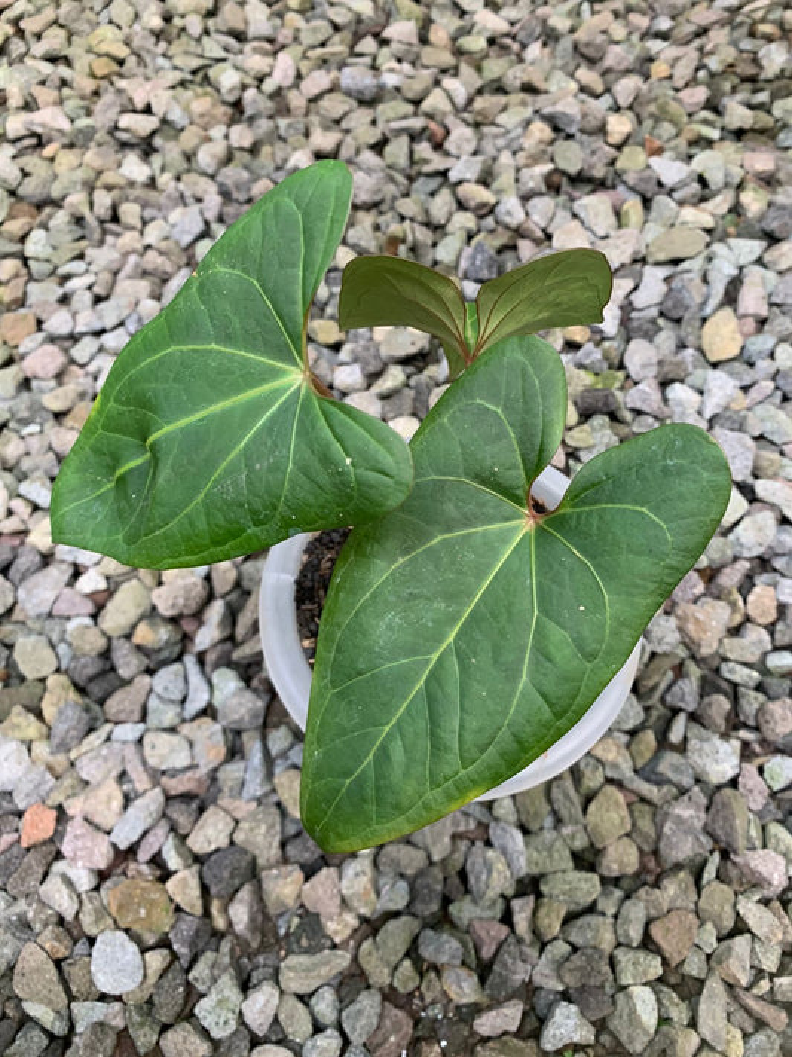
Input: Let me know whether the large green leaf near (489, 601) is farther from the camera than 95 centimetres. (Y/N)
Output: N.
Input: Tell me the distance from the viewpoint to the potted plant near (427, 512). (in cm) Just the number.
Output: 41.8
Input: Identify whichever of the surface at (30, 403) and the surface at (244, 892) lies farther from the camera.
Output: surface at (30, 403)
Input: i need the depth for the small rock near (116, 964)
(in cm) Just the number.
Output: 53.7
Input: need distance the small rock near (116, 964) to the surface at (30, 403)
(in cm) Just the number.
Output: 28.3
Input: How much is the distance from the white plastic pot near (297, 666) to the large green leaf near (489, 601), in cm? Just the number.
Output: 14.0
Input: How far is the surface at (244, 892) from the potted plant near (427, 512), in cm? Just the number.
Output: 21.6
